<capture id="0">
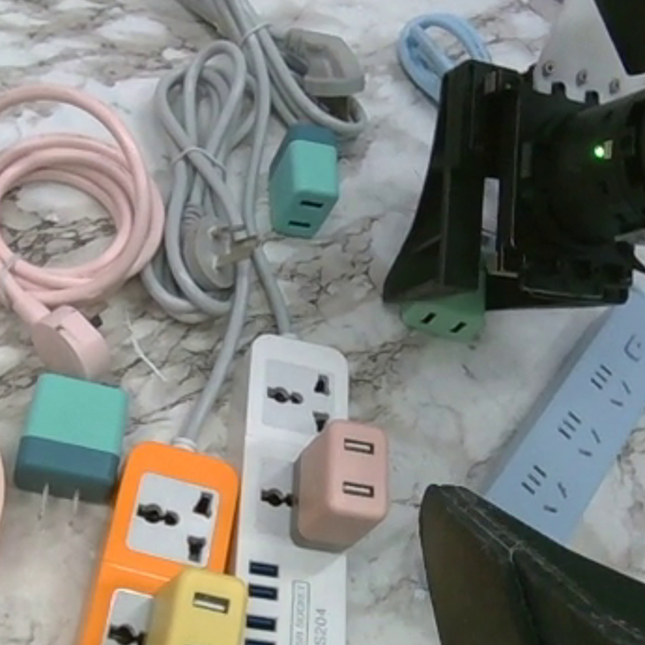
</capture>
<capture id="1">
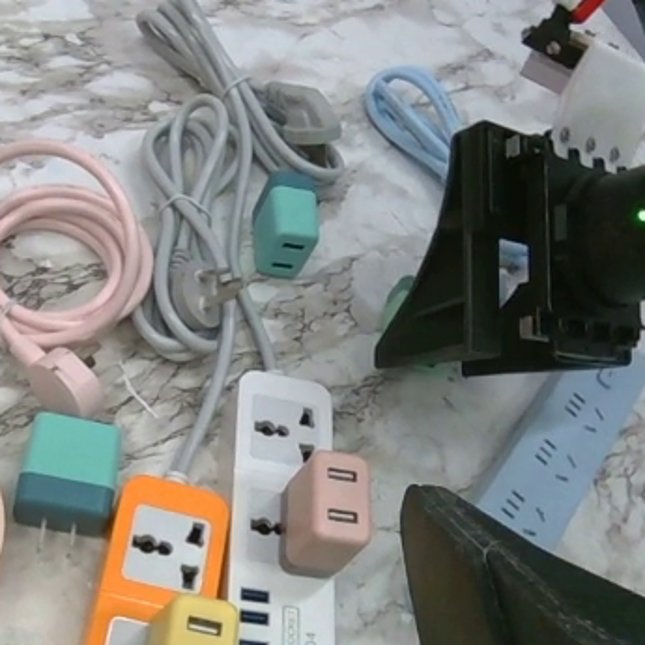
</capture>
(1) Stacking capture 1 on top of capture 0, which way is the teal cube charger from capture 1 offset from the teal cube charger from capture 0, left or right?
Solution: Left
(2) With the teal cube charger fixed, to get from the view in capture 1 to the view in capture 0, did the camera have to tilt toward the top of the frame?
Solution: No
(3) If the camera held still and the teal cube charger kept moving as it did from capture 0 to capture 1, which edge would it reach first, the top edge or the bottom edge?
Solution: The bottom edge
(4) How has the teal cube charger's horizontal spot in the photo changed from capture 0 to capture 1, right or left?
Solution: Left
